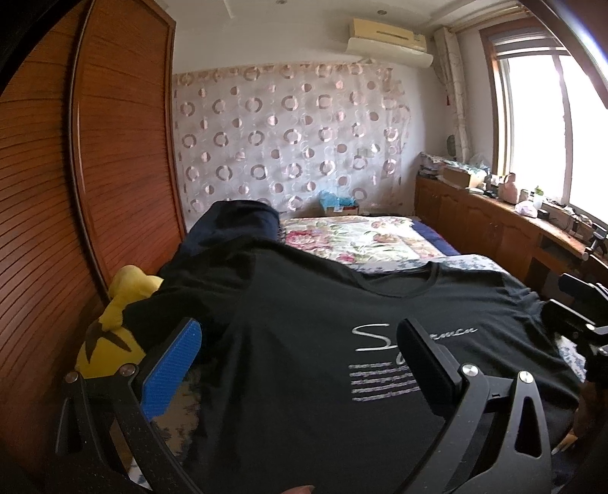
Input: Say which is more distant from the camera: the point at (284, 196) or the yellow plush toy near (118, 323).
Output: The point at (284, 196)
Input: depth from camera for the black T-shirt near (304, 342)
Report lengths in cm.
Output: 25.3 cm
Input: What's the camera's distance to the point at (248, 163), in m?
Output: 1.852 m
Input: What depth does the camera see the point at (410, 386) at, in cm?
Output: 20.9 cm
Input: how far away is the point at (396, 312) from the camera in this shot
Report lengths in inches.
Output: 12.1 in
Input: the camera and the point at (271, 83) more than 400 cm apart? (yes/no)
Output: No
